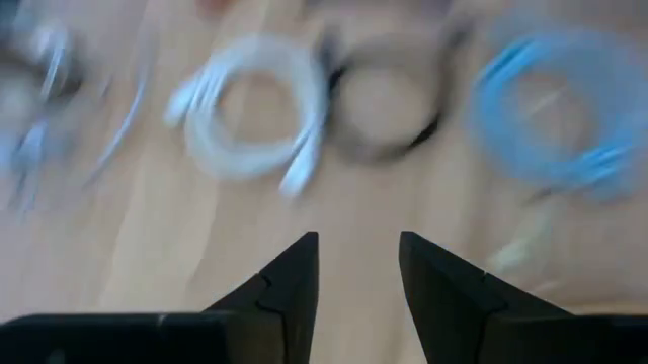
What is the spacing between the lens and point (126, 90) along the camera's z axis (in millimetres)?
349

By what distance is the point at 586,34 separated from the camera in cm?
30.3

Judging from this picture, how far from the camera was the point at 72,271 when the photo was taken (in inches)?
12.87

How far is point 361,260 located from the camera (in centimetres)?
29.8

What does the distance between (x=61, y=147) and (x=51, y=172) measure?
0.102ft

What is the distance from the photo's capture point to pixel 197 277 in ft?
1.024

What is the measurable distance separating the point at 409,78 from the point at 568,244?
0.204m

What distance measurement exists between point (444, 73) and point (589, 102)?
0.131 m

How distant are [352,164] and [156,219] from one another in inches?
7.96

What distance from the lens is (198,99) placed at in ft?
1.038

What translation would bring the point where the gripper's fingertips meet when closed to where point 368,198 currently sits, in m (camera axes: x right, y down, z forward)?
(0.028, -0.007, 0.195)

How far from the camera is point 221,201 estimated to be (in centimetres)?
32.0

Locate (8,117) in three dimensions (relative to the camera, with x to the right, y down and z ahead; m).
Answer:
(-0.349, -0.075, 0.357)

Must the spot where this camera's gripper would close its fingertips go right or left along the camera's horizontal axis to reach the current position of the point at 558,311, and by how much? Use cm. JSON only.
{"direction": "right", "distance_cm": 3.2}

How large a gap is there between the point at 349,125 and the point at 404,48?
9.5 centimetres

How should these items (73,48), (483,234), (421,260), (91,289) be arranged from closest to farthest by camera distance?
(421,260), (483,234), (91,289), (73,48)

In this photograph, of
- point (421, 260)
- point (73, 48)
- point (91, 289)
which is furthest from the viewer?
point (73, 48)

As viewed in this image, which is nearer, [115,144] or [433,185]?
[433,185]

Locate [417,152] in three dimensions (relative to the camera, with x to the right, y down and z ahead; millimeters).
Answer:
(85, -31, 306)

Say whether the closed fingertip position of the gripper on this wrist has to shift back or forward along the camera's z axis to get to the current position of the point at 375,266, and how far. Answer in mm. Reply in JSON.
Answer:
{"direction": "forward", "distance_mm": 186}

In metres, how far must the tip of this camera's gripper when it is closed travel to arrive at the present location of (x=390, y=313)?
0.207

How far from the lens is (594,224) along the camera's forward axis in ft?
0.919

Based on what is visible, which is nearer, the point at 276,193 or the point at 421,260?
the point at 421,260

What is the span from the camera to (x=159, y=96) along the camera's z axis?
34.3 centimetres

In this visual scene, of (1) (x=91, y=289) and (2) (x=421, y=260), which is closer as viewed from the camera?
(2) (x=421, y=260)

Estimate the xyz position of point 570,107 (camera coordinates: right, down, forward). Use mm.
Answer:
(223, -71, 296)

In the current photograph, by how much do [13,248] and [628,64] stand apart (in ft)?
2.054
